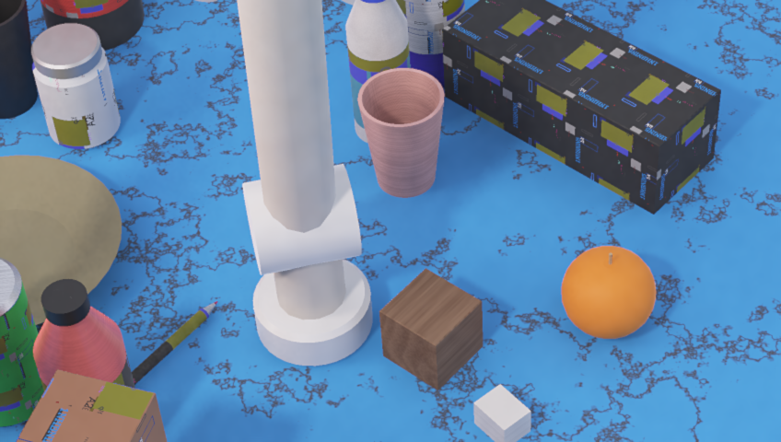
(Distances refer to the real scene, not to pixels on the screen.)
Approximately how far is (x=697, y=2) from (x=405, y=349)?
484 mm

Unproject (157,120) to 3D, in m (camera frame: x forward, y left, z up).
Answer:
(1.520, 0.197, 0.086)

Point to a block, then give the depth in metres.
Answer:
[502, 415], 1.259 metres

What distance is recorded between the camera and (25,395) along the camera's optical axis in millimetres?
1285

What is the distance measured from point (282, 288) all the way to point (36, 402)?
0.197m

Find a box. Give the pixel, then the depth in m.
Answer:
(582, 97), 1.400 m

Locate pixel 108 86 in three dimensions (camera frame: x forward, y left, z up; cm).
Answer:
(147.0, 23.2, 11.1)

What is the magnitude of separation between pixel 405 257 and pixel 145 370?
0.223 m

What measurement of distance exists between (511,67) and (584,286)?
22.2 centimetres

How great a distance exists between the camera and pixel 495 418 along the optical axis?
1.258 m

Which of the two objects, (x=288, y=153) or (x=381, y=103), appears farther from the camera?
(x=381, y=103)

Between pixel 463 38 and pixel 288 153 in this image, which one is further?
pixel 463 38

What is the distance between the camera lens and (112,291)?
1390mm

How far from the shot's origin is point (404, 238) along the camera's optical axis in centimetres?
141.2

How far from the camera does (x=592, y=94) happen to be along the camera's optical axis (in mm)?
1402

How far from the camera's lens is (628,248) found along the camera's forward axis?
139.3 centimetres

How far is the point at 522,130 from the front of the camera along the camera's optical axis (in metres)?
1.470

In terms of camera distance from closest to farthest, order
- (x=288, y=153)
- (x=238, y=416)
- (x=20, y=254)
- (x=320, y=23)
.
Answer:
(x=320, y=23) → (x=288, y=153) → (x=238, y=416) → (x=20, y=254)

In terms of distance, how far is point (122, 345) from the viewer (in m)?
1.202
